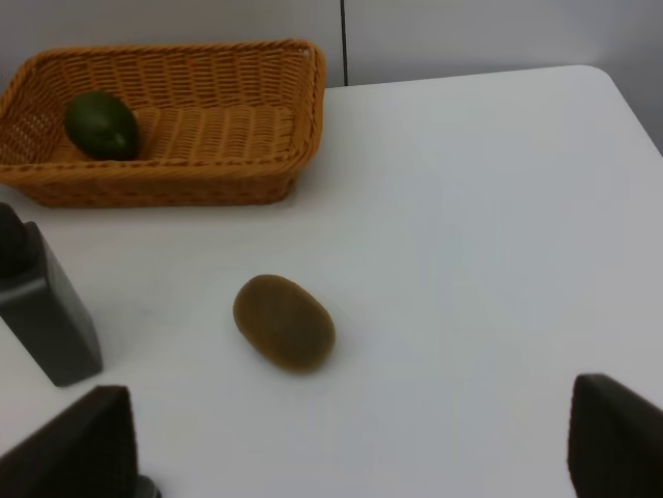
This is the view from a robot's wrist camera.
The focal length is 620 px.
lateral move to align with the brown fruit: Left by 3 centimetres.
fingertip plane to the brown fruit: 28 centimetres.
